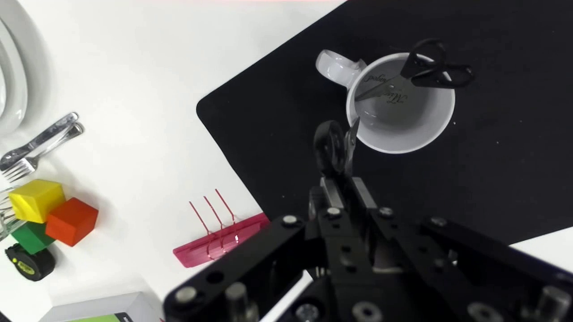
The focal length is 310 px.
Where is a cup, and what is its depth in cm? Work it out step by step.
Position in the image: (412, 130)
Opposite edges: (328, 50), (435, 138)
Size in the image = sqrt((435 - 328)^2 + (138 - 50)^2) = 139 px
Physical size: about 13.6 cm
Distance from the camera = focal length * physical size / size in the image = 310 * 13.6 / 139 = 30.3 cm
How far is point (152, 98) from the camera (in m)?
0.41
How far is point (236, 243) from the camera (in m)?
0.46
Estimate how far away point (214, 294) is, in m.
0.08
